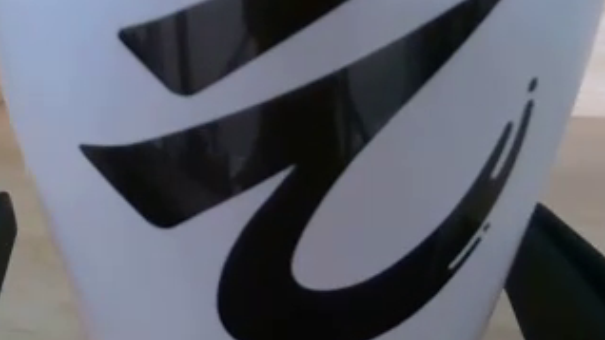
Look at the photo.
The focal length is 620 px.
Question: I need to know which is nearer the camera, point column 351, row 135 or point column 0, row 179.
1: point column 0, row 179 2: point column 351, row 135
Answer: 2: point column 351, row 135

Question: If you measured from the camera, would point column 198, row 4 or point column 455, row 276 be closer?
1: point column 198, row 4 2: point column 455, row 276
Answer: 1: point column 198, row 4

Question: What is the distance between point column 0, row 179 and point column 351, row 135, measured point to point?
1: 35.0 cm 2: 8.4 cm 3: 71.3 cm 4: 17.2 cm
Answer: 1: 35.0 cm

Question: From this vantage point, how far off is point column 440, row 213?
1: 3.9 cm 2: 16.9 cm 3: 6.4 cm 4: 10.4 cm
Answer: 3: 6.4 cm

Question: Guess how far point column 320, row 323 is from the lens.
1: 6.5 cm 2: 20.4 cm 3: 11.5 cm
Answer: 1: 6.5 cm

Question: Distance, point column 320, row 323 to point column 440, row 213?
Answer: 1.6 cm

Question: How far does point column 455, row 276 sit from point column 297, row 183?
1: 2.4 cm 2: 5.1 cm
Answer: 1: 2.4 cm

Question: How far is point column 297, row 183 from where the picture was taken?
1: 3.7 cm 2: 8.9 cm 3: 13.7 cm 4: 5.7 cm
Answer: 4: 5.7 cm

